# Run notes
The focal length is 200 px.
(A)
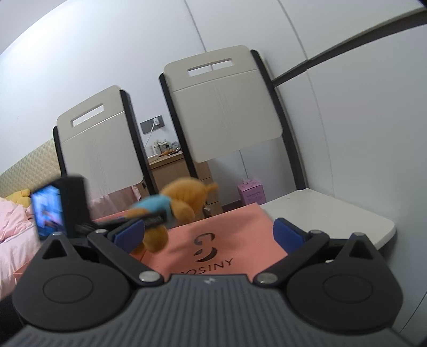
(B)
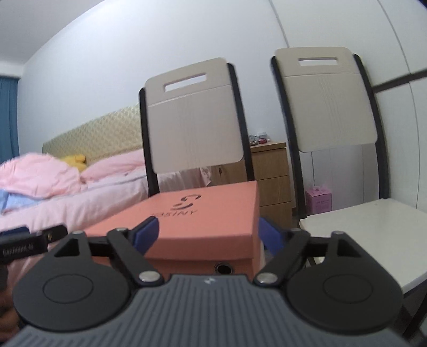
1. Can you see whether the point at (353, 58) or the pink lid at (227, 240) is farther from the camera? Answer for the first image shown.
pink lid at (227, 240)
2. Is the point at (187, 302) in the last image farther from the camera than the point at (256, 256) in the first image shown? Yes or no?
No
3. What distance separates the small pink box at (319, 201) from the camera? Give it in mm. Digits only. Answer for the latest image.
1048
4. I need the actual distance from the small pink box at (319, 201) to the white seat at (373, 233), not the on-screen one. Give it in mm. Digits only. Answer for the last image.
804
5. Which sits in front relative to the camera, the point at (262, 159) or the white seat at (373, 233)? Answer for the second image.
white seat at (373, 233)
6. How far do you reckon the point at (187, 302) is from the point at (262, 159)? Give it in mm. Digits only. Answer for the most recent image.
975
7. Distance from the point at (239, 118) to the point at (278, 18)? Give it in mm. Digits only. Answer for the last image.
1333
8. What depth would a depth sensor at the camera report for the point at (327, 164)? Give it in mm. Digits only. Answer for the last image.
1062
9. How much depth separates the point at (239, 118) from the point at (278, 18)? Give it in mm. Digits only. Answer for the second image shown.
619
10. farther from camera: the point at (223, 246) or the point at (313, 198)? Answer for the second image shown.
point at (313, 198)
